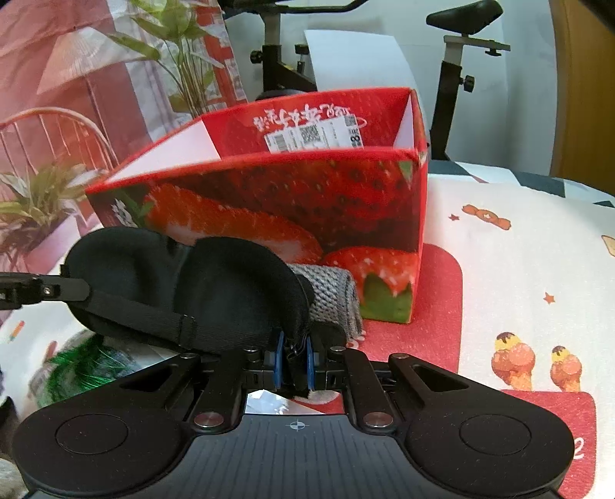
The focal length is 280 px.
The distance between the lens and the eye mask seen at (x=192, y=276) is 7.1 in.
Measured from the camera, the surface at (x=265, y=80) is 33.4 in away.
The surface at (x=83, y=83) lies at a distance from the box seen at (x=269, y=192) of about 22.7 in.
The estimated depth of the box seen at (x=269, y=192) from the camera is 6.2 in.
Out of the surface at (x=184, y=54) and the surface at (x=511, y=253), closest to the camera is the surface at (x=511, y=253).
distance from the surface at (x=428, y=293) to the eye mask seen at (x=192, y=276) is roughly 6.9 in
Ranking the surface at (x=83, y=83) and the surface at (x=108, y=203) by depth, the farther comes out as the surface at (x=83, y=83).
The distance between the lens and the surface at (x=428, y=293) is 8.3 in.
